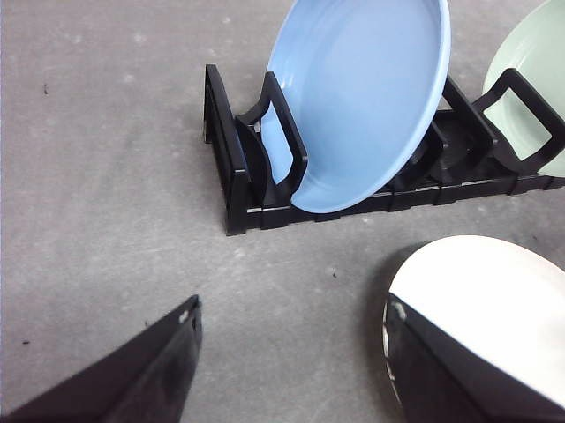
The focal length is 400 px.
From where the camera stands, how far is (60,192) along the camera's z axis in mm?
329

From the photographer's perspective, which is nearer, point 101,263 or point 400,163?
point 400,163

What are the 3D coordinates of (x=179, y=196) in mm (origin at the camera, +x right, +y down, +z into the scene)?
(-100, -13, 351)

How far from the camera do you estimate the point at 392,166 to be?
0.849 feet

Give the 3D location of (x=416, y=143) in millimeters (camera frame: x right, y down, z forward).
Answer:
(76, -42, 250)

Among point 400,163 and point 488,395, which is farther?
point 400,163

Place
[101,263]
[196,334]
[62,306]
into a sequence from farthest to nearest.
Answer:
1. [101,263]
2. [62,306]
3. [196,334]

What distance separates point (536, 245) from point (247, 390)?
0.31 meters

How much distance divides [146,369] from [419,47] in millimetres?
254

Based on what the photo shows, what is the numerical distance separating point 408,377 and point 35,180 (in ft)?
1.12

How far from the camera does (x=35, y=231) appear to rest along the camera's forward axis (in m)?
0.30

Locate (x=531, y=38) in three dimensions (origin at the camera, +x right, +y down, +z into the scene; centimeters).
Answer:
(26.0, -19.0, 44.2)

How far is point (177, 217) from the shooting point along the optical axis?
1.108 feet

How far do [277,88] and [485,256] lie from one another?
23.3cm

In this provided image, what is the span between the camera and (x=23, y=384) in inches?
9.63

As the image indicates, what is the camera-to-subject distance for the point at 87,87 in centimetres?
40.8

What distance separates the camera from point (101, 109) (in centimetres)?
39.4

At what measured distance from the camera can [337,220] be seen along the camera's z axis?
36.9 cm

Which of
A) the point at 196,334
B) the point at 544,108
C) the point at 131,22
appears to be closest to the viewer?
the point at 196,334

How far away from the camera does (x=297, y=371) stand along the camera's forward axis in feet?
0.93

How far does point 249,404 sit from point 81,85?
13.67 inches

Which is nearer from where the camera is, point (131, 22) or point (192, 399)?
point (192, 399)

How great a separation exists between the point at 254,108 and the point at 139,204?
136 mm
